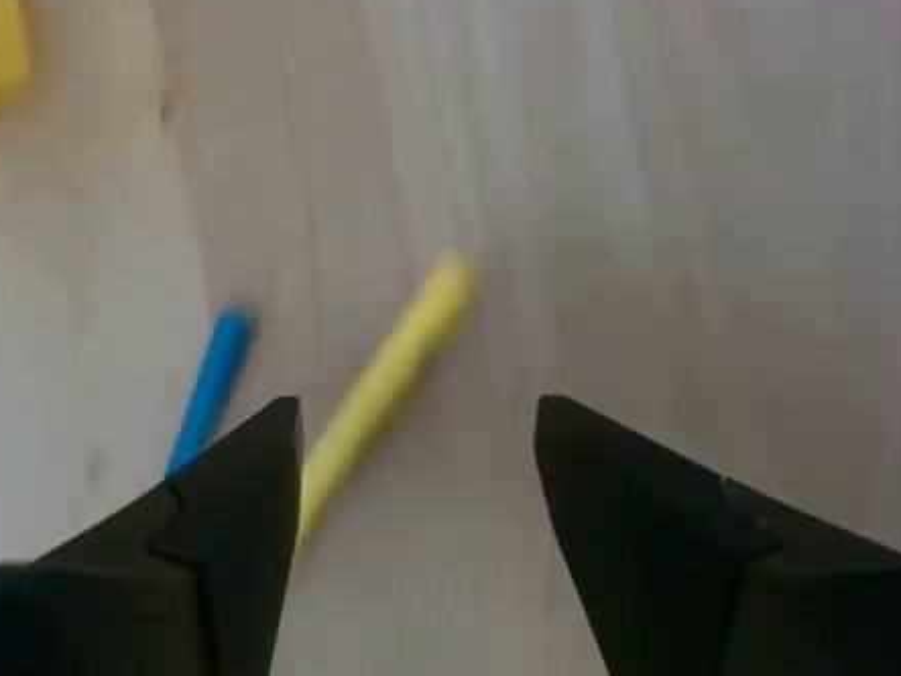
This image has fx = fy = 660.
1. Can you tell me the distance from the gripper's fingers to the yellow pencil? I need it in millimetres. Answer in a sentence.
From the end effector fingertips to the yellow pencil it is 33mm.
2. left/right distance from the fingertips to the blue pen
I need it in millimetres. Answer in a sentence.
Centering the tool tip on the blue pen calls for a sideways translation of 40mm left.
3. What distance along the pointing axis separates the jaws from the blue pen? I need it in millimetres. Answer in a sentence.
Projected onto the approach axis, the distance from the fingertips to the blue pen comes to 42mm.
